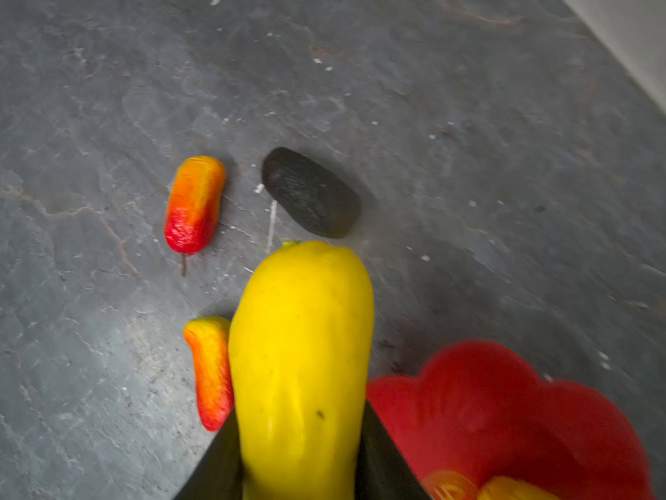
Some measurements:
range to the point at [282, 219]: 25.3 centimeters
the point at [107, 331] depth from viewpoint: 22.4 centimeters
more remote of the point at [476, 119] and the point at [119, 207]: The point at [476, 119]
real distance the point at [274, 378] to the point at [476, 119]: 31.0 centimeters
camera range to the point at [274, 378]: 6.5 centimeters
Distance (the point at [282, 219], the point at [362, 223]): 7.3 centimeters
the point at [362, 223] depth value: 26.0 centimeters
